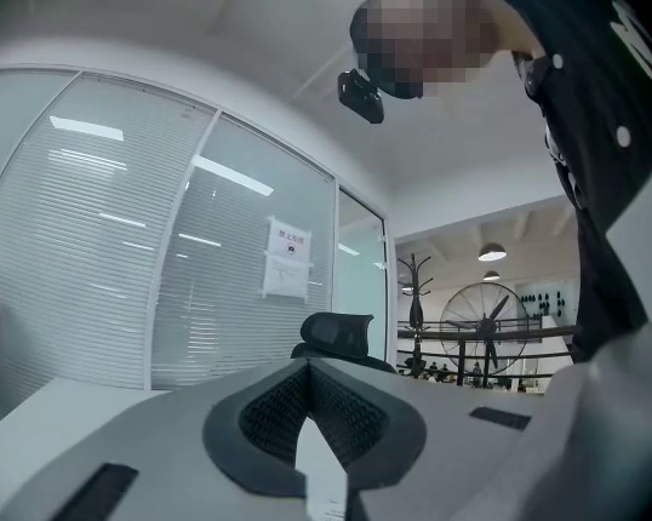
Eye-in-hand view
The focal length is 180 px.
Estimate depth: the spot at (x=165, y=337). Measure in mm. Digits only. 575
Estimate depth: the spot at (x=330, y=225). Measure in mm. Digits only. 1447
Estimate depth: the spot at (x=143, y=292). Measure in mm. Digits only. 545
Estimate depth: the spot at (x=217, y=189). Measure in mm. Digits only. 858
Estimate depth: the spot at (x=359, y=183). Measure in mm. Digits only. 1898
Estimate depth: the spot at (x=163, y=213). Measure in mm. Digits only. 646
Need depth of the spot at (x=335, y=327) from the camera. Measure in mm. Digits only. 680
